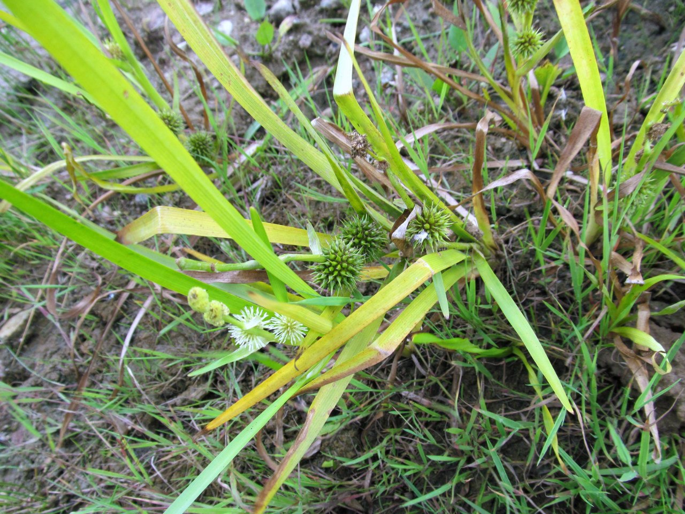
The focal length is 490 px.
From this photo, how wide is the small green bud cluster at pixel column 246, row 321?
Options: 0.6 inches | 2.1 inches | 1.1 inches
0.6 inches
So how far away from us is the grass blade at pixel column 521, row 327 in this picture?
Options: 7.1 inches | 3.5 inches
7.1 inches
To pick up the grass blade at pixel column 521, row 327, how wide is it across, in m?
0.006 metres
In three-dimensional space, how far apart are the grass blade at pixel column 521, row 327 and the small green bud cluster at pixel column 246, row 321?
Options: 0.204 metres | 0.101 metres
0.101 metres
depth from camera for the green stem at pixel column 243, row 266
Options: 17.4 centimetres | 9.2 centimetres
17.4 centimetres
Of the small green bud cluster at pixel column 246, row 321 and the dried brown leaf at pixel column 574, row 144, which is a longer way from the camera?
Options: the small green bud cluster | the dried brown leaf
the dried brown leaf
